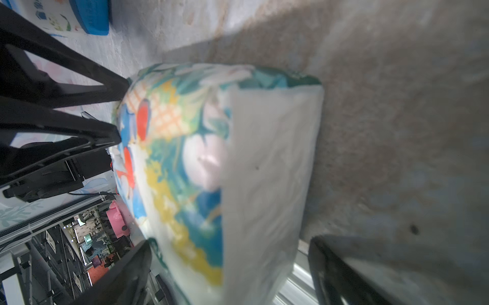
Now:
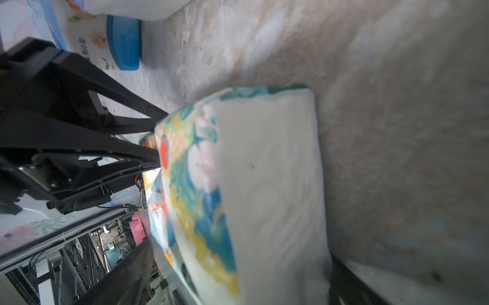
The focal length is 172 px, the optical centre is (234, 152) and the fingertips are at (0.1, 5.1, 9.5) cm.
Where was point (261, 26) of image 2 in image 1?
out of view
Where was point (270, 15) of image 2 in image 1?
out of view
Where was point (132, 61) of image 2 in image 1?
[100, 24]
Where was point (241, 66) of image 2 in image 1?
[227, 24]
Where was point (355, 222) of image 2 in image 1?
[340, 185]
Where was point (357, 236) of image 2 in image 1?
[341, 199]
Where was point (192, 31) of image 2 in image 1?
out of view
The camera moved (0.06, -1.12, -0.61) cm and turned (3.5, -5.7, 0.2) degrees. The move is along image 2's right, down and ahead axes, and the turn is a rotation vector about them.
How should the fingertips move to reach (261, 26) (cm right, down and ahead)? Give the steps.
Same point in image 1: out of view, so can't triangulate
Depth: about 8.4 cm
Right of the camera: about 1.3 cm
Down from the camera: about -5.8 cm
Offset = (right, down, depth) - fingertips = (1.3, -5.8, 8.4) - (0.1, 5.1, 9.5) = (1.2, -10.9, -1.1) cm
Between the fingers? no
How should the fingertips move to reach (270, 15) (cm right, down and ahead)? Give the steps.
Same point in image 1: out of view, so can't triangulate
Depth: about 7.9 cm
Right of the camera: about 1.7 cm
Down from the camera: about -5.9 cm
Offset = (right, down, depth) - fingertips = (1.7, -5.9, 7.9) - (0.1, 5.1, 9.5) = (1.6, -11.0, -1.6) cm
Between the fingers? no
